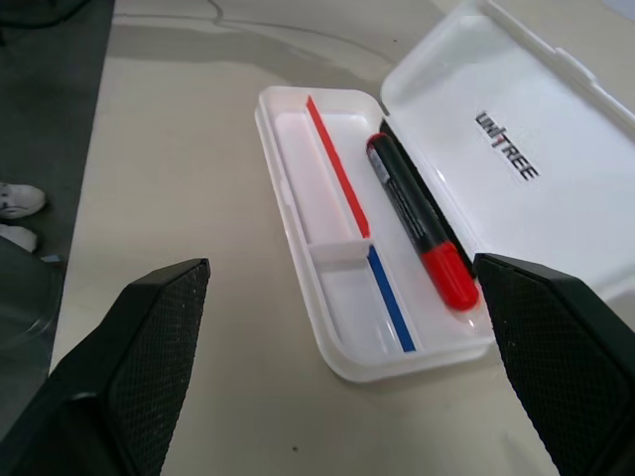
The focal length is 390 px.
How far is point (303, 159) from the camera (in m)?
0.263
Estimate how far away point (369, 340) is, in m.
0.184
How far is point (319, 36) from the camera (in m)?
0.387
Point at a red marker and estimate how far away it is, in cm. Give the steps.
Location: (422, 223)
Endpoints: (406, 231), (436, 215)
Size in the image = sqrt((436 - 406)^2 + (231 - 215)^2) = 34 px
Actual size ≈ 1.9 cm
Depth = focal length * actual size / size in the image = 390 * 1.9 / 34 = 21.8 cm
